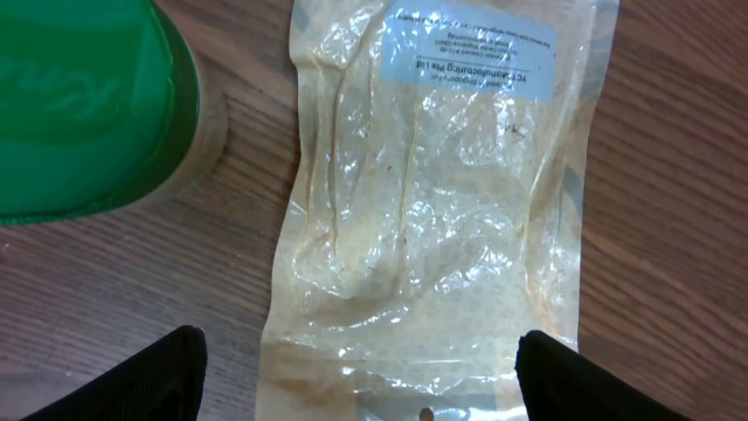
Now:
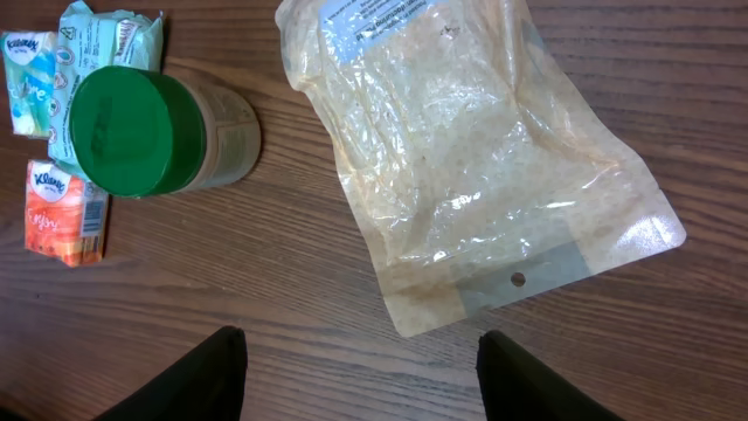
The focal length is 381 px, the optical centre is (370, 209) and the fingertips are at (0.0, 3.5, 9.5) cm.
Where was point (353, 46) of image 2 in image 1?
[406, 69]
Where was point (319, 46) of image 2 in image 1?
[364, 36]
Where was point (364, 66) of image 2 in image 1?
[401, 98]
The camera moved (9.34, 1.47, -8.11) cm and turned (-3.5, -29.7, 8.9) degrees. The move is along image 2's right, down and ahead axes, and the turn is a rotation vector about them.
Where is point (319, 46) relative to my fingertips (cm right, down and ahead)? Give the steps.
Match in image 1: (364, 36)
Lens distortion: small
With the camera's turn undone = (364, 36) rotated by (3.5, 29.7, -8.9) degrees = (546, -30)
Shift in x = 546 − 319 = 227 px
Pixels from centre = 546 − 370 = 176 px
Depth = (focal length × move right − pixels from centre × move ahead) ÷ shift = (381 × 9.34 − 176 × (-8.11)) ÷ 227 = (3558.54 − (-1427.36)) ÷ 227 = 4985.9 ÷ 227 = 22.0 cm
Right of the camera = (x − centre x) × depth ÷ focal length = (319 − 370) × 22.0 ÷ 381 = -2.9 cm
Down from the camera = (y − centre y) × depth ÷ focal length = (46 − 209) × 22.0 ÷ 381 = -9.4 cm
From the fingertips = (right, down, depth) − fingertips = (-2.9, -9.4, 22.0) − (0.0, 3.5, 9.5) = (-2.9, -12.9, 12.5) cm
Would the fingertips close on that exact spot? no
